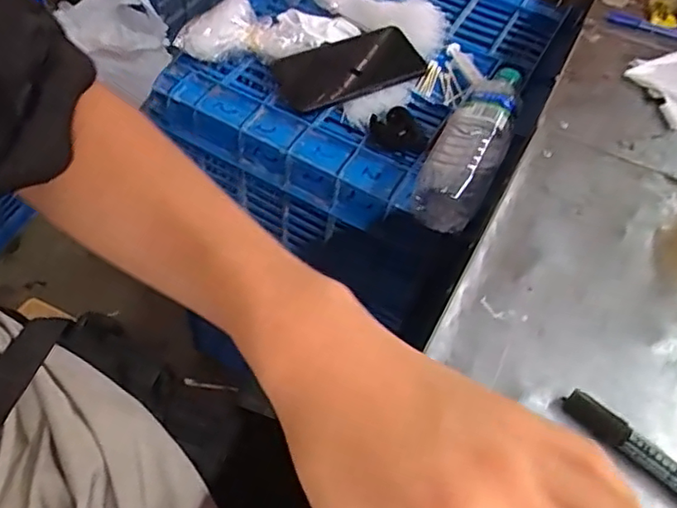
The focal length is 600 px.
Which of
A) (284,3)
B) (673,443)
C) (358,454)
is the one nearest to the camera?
(358,454)

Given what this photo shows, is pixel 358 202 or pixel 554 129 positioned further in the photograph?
pixel 358 202

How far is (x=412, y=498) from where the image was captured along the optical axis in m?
0.194

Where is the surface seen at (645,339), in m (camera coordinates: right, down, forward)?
(0.199, 0.056, 0.389)

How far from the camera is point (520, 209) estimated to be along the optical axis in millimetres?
456

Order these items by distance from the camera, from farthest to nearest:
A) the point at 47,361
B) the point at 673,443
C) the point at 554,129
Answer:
1. the point at 554,129
2. the point at 47,361
3. the point at 673,443

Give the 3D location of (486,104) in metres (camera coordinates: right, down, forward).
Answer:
(0.143, -0.144, 0.577)

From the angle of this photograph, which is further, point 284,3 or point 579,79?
point 284,3

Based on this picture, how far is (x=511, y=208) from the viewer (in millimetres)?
454

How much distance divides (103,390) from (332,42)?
48.6 cm

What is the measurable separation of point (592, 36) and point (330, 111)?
11.07 inches

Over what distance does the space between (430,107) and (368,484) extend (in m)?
0.546

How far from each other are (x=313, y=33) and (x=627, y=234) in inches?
17.64

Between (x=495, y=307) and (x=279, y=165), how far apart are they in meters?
0.321

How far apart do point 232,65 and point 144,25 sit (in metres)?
0.883

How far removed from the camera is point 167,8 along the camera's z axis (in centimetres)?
166.8

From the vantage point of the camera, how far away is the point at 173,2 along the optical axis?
1.668m

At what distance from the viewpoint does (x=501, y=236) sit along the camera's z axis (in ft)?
1.439

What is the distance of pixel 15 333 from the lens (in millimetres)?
421

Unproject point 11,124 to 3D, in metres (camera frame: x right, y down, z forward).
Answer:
(-0.148, -0.059, 0.270)

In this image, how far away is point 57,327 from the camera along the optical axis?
47.8cm

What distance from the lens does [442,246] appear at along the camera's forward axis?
601mm

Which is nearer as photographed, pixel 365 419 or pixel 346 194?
pixel 365 419
